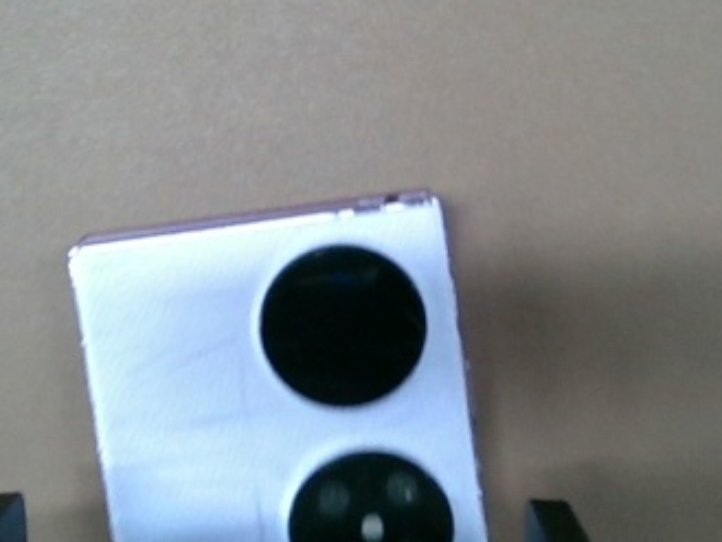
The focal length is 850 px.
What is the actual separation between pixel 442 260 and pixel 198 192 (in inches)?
2.21

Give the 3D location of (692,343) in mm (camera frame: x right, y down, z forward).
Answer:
(69, 15, 180)

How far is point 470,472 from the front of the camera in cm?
15.8

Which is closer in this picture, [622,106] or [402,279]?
[402,279]

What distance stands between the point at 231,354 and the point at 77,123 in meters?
0.062

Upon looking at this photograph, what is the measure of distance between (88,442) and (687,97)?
0.477 ft

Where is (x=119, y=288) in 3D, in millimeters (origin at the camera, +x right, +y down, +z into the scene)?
(-44, 3, 154)

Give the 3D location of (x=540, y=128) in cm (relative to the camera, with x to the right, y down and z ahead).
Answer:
(3.7, -3.0, 17.6)

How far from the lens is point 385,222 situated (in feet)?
0.500

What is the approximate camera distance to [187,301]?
0.154 m

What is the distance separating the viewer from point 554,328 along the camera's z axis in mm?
180

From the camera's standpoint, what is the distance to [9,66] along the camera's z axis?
6.88 inches

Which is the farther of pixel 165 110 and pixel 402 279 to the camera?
pixel 165 110

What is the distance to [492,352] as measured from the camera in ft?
0.592

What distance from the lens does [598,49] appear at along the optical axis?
174 millimetres

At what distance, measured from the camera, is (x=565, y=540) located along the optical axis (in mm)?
135

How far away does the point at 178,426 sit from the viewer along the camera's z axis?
0.515 ft

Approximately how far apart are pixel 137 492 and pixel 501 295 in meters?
0.082

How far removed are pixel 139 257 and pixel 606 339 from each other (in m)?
0.097

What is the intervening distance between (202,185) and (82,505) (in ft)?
0.241
